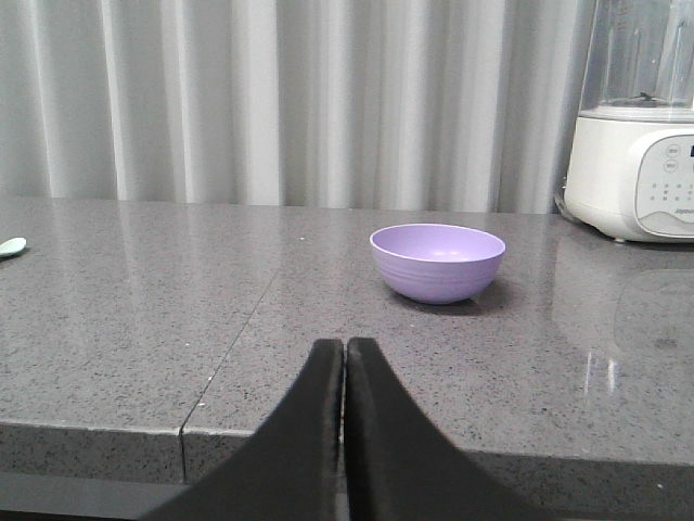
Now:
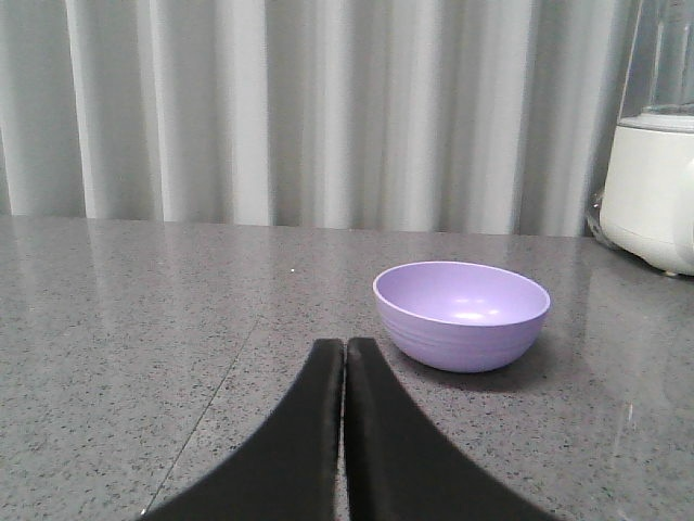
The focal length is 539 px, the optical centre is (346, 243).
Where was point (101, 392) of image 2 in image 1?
[163, 315]
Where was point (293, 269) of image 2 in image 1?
[302, 238]
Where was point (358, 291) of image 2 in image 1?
[357, 253]
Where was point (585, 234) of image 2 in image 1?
[553, 212]
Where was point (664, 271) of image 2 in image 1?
[614, 239]
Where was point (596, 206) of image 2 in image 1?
[563, 188]
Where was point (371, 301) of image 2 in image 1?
[368, 258]
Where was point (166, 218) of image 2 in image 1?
[189, 200]
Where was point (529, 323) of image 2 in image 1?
[488, 262]
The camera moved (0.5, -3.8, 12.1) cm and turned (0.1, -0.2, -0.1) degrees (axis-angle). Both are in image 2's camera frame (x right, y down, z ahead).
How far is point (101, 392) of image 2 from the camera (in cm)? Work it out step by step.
In image 1: (163, 315)
Lens distortion: small
Without the rotation = (163, 315) rotated by (-0.1, 0.2, 0.1) degrees = (165, 316)
Shift in y = 316 - 392 = -76 px
Pixels from centre = 316 - 243 = 73 px
Depth = (focal length * move down - pixels from centre * move ahead) / shift = (539 * (-3.8) - 73 * 12.1) / (-76) = (-2048.2 - 883.3) / (-76) = -2931.5 / (-76) = 38.6 cm
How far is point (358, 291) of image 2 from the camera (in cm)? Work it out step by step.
In image 1: (357, 253)
Lens distortion: small
Without the rotation = (357, 253) rotated by (-0.1, 0.2, 0.1) degrees = (359, 254)
Shift in y = 254 - 291 = -37 px
Pixels from centre = 254 - 243 = 11 px
Depth = (focal length * move down - pixels from centre * move ahead) / shift = (539 * (-3.8) - 11 * 12.1) / (-37) = (-2048.2 - 133.1) / (-37) = -2181.3 / (-37) = 59.0 cm
